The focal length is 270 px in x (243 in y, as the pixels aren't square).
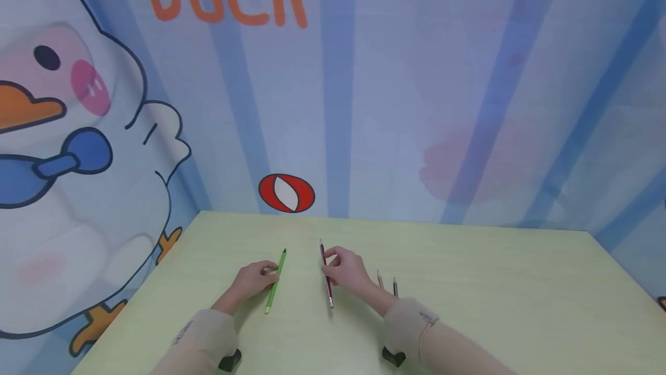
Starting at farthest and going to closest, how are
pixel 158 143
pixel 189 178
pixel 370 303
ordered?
pixel 189 178
pixel 158 143
pixel 370 303

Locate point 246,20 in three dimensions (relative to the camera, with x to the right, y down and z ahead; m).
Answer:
(-0.140, -0.295, 0.430)

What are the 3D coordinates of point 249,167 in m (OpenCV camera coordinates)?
(-0.197, -0.052, 0.628)

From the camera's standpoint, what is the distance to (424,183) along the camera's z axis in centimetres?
61.8

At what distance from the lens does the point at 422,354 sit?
347 millimetres

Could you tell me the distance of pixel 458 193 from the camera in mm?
619

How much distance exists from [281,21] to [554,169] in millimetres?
623

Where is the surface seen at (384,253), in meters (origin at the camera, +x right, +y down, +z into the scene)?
(0.110, 0.160, 0.591)

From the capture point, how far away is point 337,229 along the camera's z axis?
0.68 metres

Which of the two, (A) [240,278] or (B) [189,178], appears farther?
(B) [189,178]

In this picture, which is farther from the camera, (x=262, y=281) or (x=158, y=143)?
(x=158, y=143)

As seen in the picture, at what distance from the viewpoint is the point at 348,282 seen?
1.462ft

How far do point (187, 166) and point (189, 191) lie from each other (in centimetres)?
7.5

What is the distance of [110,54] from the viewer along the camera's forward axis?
44.2 cm

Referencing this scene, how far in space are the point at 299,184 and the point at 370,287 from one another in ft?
1.04

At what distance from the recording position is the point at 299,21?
42.6cm

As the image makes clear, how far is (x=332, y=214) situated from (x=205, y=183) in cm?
33.5

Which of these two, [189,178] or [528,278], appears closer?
[528,278]

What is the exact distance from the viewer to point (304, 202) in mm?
679

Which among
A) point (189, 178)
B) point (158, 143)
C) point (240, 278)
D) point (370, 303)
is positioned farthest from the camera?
point (189, 178)

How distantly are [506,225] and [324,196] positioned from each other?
46.2 cm

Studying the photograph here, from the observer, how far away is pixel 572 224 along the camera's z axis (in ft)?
2.19

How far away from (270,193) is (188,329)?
0.37 m
